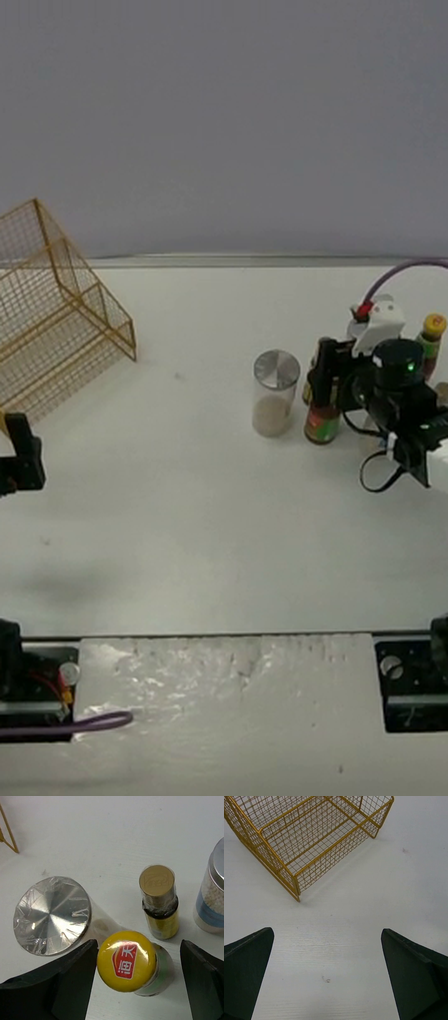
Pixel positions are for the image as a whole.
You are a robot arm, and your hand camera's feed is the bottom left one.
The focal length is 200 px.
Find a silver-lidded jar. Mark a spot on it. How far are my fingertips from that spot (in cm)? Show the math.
Where the fingertips would meet: pixel (138, 944), depth ~ 14.9 cm
Silver-lidded jar: pixel (51, 915), depth ~ 15.9 cm
Forward = object depth - fingertip depth = 15.9 - 14.9 = 1.0 cm
Right of the fingertips ~ -6.9 cm
Down from the fingertips ~ -2.1 cm
Total distance = sqrt(forward**2 + right**2 + down**2) = sqrt(1.0**2 + (-6.9)**2 + (-2.1)**2) = 7.3 cm
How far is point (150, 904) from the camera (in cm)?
17.4
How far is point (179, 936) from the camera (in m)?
0.288
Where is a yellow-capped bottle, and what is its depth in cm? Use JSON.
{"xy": [126, 961], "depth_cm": 10.1}
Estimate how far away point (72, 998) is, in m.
0.096
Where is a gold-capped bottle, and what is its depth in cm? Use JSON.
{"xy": [158, 900], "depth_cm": 15.9}
